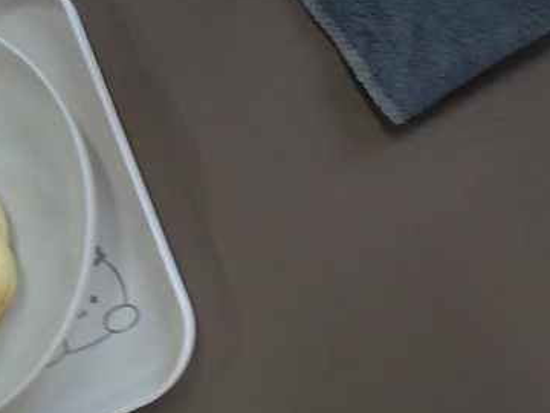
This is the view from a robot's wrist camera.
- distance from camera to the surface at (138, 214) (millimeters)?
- 339 millimeters
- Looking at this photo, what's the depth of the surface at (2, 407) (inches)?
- 14.0 inches
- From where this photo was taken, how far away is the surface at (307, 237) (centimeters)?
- 31.6 centimeters
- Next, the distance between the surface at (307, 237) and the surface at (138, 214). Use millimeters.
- 81 millimeters
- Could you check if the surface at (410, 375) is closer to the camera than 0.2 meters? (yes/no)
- No
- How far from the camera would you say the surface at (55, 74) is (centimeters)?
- 36.5 centimeters
